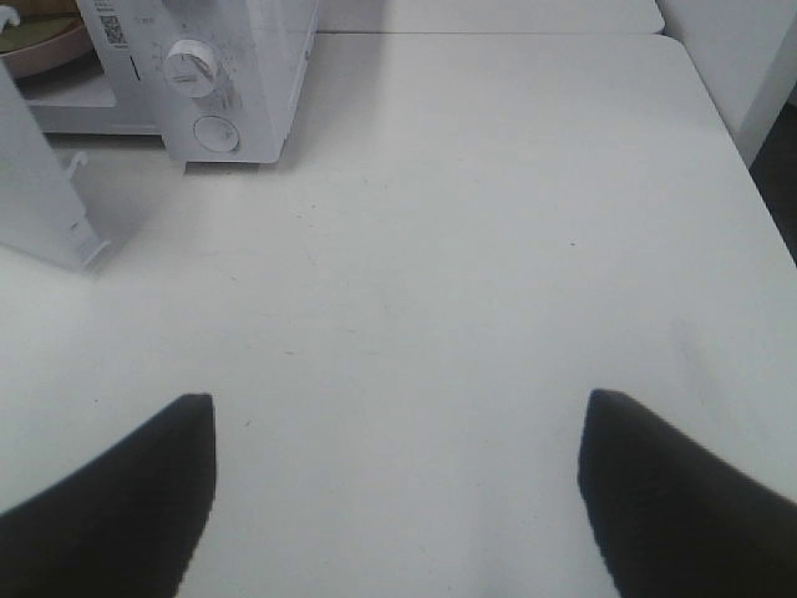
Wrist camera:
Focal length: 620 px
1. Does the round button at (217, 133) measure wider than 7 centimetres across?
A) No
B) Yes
A
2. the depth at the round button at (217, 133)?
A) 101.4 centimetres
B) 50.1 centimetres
B
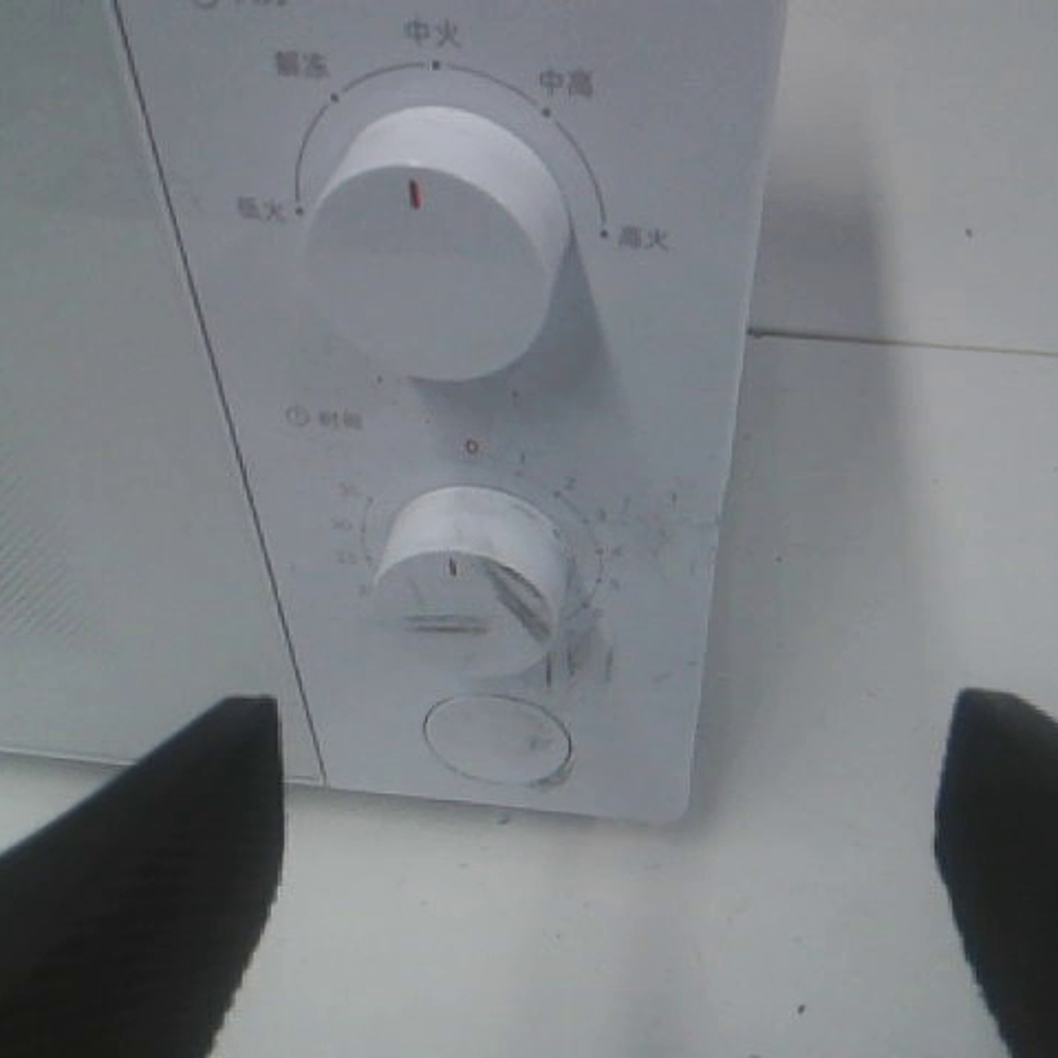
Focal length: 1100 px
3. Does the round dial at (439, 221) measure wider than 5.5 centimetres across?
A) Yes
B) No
B
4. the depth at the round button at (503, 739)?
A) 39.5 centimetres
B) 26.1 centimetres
B
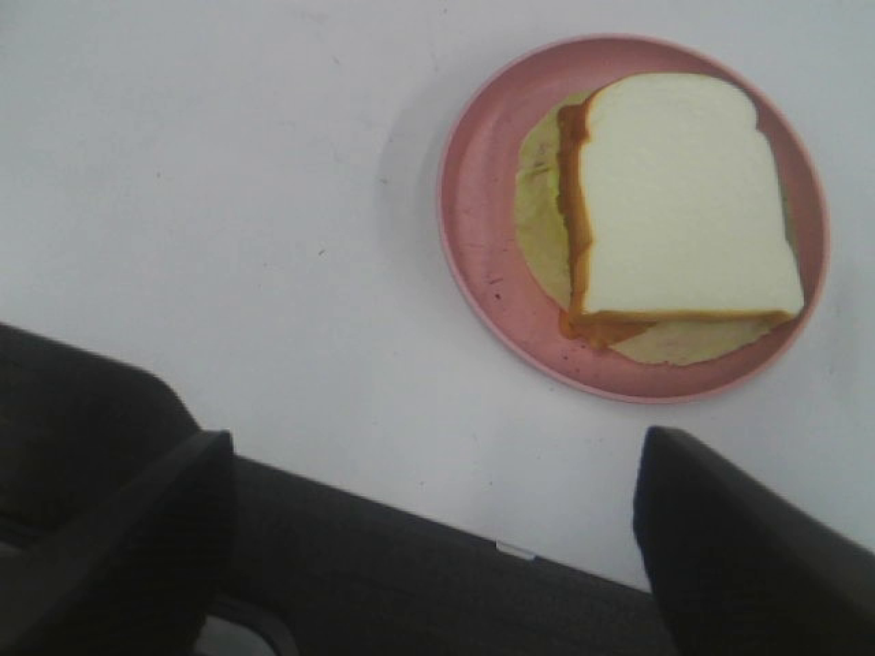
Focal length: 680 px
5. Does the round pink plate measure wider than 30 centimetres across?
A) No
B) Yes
A
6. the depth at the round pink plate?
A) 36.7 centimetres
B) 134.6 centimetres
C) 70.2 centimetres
A
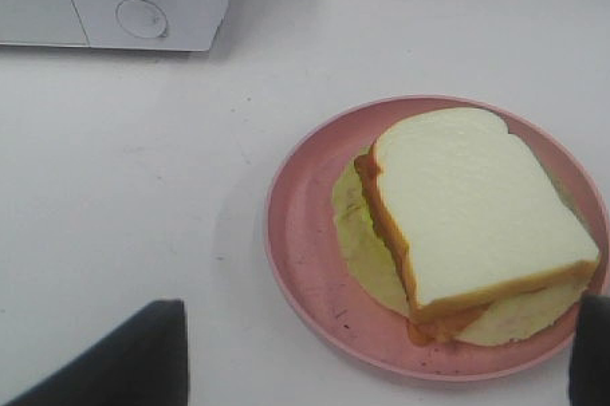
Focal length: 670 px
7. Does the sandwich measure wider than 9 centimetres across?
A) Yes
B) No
A
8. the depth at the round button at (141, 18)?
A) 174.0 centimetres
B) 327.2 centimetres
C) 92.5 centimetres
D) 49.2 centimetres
D
